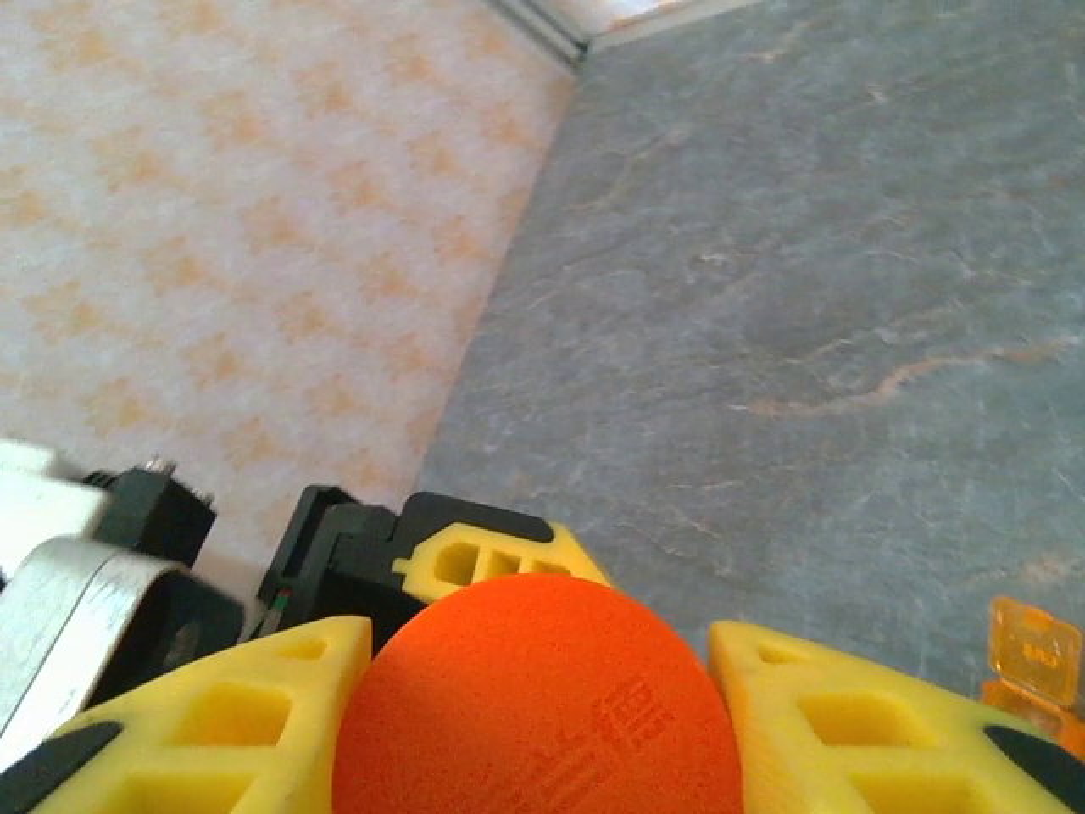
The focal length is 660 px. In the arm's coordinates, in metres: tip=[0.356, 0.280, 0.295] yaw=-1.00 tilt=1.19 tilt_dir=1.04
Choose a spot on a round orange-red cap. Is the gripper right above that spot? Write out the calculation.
Round orange-red cap: at (534, 696)
Spot straight below the gripper: (552, 650)
Error right in the image ~ 0.012 m (as if seen from straight overhead; perspective puts the point's pixel left of the landing spot)
Error up in the image ~ -0.008 m
Image right, in the arm's axes = (cos(yaw), sin(yaw)) = (cos(-1.00), sin(-1.00)) = (0.540, -0.841)
Image up, in the arm's axes = (-sin(yaw), cos(yaw)) = (0.841, 0.540)
Move = error right * image right + error up * image up = 0.012 * (0.540, -0.841) + (-0.008) * (0.841, 0.540) = (0.000, -0.014) m
New position = tip + move = (0.356, 0.280) + (0.000, -0.014) = (0.356, 0.266) m
Distance to move = sqrt(0.000**2 + (-0.014)**2) = 0.014 m
Lined up (within 0.02 m)? 0.014 < 0.02, so yes
